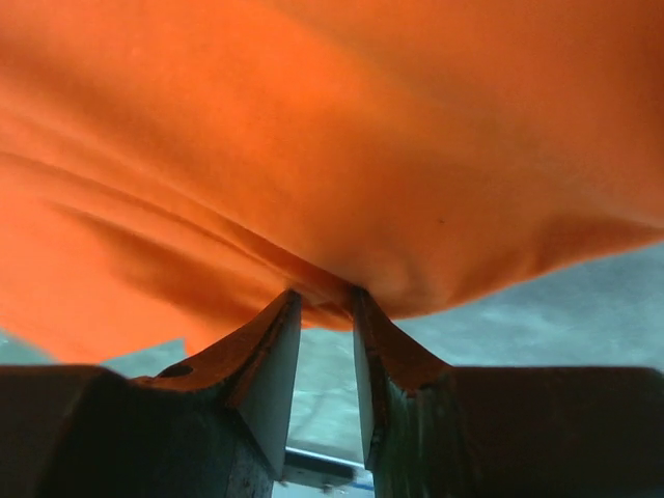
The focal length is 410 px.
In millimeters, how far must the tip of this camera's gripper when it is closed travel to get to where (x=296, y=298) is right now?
16

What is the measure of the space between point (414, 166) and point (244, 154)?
1.78 inches

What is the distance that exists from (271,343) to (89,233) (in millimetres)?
90

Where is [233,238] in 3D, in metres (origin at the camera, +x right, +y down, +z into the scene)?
(-0.034, -0.003, 0.130)

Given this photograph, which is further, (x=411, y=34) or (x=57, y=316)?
(x=57, y=316)

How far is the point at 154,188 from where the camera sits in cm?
12.1

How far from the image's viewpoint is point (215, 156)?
11.0cm

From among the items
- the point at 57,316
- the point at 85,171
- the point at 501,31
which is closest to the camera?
the point at 501,31

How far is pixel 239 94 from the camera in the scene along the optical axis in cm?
9.8

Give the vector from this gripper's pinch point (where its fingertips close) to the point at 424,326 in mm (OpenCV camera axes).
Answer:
(39, 13, 12)

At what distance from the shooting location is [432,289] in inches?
5.38

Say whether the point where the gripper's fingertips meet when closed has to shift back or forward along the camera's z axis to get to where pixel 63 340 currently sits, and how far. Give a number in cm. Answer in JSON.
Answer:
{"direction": "forward", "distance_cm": 5.3}

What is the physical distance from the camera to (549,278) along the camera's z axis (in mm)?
131

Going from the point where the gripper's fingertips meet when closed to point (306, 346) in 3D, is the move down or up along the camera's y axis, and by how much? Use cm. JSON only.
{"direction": "down", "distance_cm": 2.6}

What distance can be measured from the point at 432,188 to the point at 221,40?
6.2cm

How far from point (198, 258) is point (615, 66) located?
128 millimetres

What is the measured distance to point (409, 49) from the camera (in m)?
0.084

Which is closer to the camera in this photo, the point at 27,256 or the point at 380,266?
the point at 380,266

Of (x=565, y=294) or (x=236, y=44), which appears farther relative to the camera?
(x=565, y=294)

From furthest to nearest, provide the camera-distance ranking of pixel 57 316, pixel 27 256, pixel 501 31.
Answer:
1. pixel 57 316
2. pixel 27 256
3. pixel 501 31

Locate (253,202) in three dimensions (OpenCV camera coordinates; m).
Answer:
(-0.025, -0.013, 0.119)

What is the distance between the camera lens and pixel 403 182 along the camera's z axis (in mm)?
109

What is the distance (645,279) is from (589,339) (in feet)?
0.131

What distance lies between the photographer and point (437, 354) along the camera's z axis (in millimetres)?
178

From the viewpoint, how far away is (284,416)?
113 millimetres

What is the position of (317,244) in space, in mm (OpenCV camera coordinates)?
(-7, -1, 127)

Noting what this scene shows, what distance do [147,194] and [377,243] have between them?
71 mm
